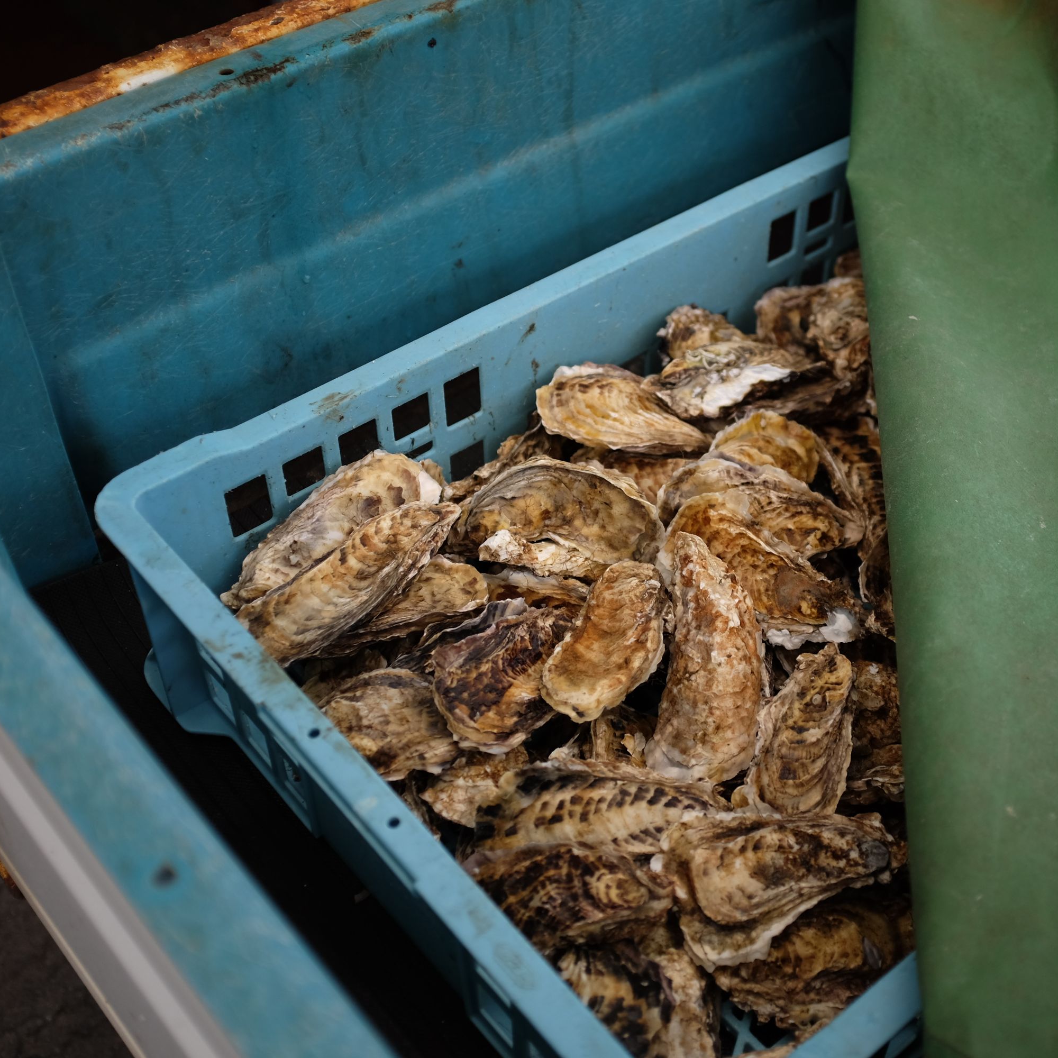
Camera distance of the oyster at column 590, row 808 (cm)? Round it. Leave out the unit.
Answer:
75
Please tell me the depth of the spot at column 130, row 217 as seen from the camera. Use cm. Round it. Leave out the unit.
Answer:
80
Camera distance of the spot at column 467, row 48 (cm)? Round it. Leave out the unit.
Answer:
88
Is the separation between the spot at column 149, row 191 and the camera under 100 cm?
Answer:
yep
Estimate how far from the lens the spot at column 252, row 51 is. Use cm. Round it. Leave out the unit.
Answer:
83
